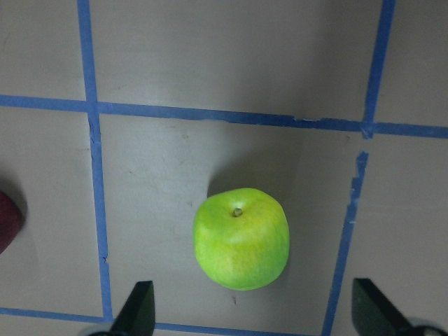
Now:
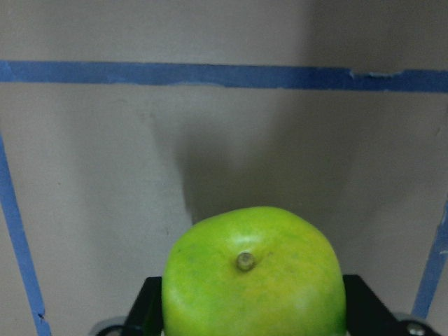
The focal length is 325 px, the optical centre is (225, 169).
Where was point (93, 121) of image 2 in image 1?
[155, 137]
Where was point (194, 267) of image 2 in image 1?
[210, 212]
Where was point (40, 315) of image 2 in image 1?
[104, 257]
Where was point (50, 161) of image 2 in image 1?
[127, 159]
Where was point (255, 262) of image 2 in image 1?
[242, 212]
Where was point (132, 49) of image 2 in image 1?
[181, 101]
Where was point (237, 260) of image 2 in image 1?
[233, 211]
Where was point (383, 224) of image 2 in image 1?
[315, 203]
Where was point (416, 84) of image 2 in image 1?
[328, 125]
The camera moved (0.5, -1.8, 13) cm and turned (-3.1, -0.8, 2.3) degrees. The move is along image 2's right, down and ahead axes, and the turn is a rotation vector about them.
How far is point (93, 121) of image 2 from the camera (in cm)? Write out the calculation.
Same point in image 1: (155, 137)
Lens distortion: small
With the camera's turn undone = (155, 137) rotated by (3.1, 0.8, -2.3) degrees = (158, 122)
Disparity in x = 158 − 93 = 65 px
Pixels from centre = 158 − 225 = -67 px
Depth = (focal length × move right − pixels from centre × move ahead) ÷ disparity = (325 × 0.5 − (-67) × 13) ÷ 65 = (162.5 − (-871)) ÷ 65 = 1033.5 ÷ 65 = 15.9 cm
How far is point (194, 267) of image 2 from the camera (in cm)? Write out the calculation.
Same point in image 1: (210, 212)
Lens distortion: small
With the camera's turn undone = (210, 212) rotated by (3.1, 0.8, -2.3) degrees = (216, 195)
Disparity in y = 195 − 267 = -72 px
Pixels from centre = 195 − 169 = 26 px
Depth = (focal length × move down − pixels from centre × move ahead) ÷ disparity = (325 × (-1.8) − 26 × 13) ÷ (-72) = (-585 − 338) ÷ (-72) = -923 ÷ (-72) = 12.8 cm
